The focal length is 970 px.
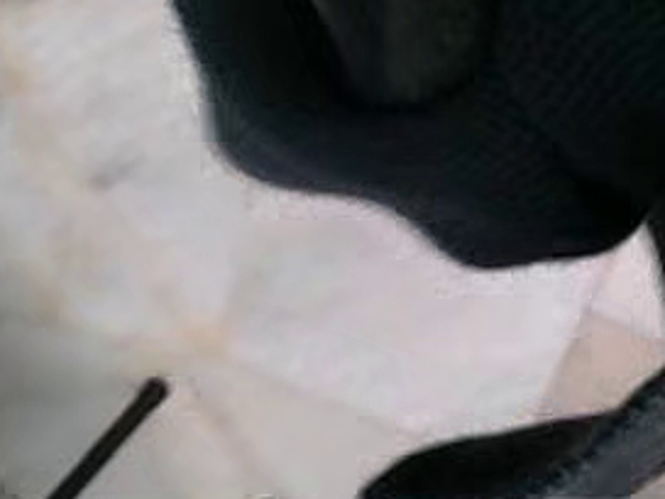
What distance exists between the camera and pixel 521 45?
6.6 centimetres

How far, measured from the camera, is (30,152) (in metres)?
0.86

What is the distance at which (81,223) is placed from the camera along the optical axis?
0.90 meters

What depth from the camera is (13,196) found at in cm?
88.8

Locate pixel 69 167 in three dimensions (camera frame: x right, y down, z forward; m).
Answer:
(-0.217, -0.070, 0.864)

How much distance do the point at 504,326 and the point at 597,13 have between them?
86.2 centimetres

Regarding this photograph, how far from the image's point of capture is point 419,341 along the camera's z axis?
92.7 cm

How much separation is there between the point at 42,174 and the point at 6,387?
0.25 m

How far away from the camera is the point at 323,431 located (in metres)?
1.01

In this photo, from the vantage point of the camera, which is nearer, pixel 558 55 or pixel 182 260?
pixel 558 55

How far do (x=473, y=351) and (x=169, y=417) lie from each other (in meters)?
0.32

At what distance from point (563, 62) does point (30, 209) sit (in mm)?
872

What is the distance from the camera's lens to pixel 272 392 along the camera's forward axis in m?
0.98

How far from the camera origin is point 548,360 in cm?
92.6

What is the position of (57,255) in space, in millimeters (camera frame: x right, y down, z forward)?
(-241, 5, 917)

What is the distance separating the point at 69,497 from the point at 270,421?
20.7 centimetres

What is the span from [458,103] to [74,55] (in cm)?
77.2

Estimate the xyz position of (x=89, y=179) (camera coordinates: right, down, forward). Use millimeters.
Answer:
(-202, -60, 868)

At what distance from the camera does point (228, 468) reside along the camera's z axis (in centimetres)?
105.1
